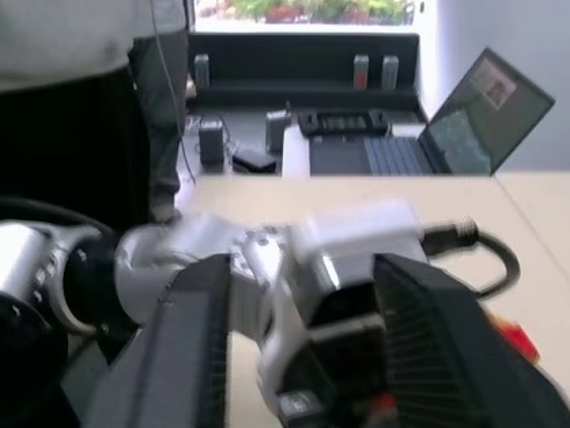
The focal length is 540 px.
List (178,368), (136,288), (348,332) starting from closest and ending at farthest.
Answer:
1. (178,368)
2. (348,332)
3. (136,288)

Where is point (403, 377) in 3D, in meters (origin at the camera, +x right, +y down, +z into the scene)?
(0.018, 0.025, 0.084)

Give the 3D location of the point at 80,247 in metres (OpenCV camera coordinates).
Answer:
(-0.127, 0.021, 0.325)

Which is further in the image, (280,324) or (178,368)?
(280,324)

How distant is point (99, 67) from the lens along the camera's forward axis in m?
0.682

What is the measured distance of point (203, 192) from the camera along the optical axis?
690 mm

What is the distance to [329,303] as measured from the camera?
16.9cm

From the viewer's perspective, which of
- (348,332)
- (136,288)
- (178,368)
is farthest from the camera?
(136,288)

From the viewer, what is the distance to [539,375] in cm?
6.9

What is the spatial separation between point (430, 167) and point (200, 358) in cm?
94.4

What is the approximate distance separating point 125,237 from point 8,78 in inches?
16.06

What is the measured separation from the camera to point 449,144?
0.966 m

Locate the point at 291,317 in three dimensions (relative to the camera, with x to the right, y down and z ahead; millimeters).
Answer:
(2, 36, 185)

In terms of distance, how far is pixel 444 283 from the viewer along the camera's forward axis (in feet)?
0.273

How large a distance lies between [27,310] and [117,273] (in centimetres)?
5.9

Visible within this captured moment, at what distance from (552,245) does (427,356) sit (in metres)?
0.558

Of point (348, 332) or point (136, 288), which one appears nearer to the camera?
point (348, 332)

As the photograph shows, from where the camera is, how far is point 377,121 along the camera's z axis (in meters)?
1.068

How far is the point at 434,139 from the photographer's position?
1000 mm

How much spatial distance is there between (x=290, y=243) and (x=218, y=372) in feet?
0.392

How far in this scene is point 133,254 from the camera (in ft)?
1.003

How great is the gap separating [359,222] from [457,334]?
108 millimetres

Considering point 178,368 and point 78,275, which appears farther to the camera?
point 78,275
